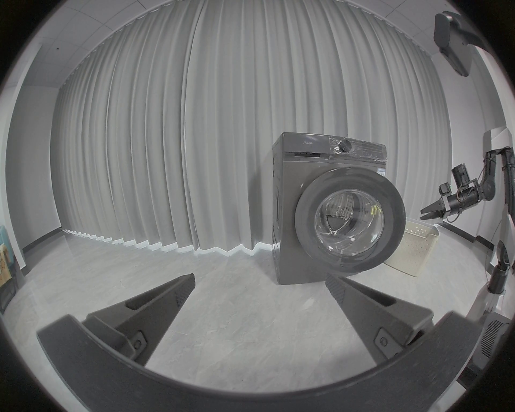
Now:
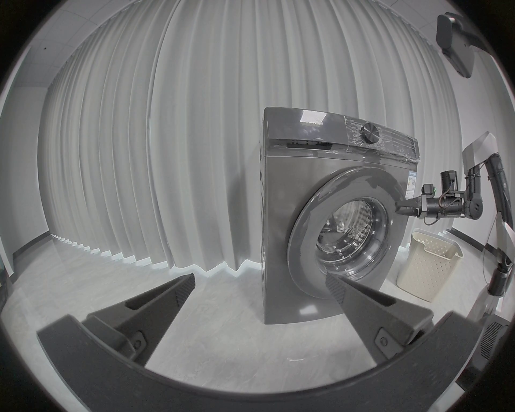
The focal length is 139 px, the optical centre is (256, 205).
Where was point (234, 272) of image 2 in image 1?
[250, 252]
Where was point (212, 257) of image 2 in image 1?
[232, 240]
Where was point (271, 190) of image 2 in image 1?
[285, 180]
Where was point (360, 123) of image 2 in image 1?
[339, 140]
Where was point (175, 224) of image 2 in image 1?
[203, 212]
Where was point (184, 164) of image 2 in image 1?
[215, 164]
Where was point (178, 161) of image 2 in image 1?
[209, 161]
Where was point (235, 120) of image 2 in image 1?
[253, 132]
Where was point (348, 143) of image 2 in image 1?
[330, 152]
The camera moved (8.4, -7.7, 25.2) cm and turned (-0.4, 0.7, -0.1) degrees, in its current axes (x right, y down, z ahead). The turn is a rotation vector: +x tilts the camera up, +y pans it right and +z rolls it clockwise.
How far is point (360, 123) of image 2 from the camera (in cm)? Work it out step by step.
In image 1: (339, 140)
Lens distortion: too large to triangulate
Depth by eye ≈ 29.7 cm
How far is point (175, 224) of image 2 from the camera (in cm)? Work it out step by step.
In image 1: (203, 212)
Lens distortion: too large to triangulate
Depth by eye ≈ 81.9 cm
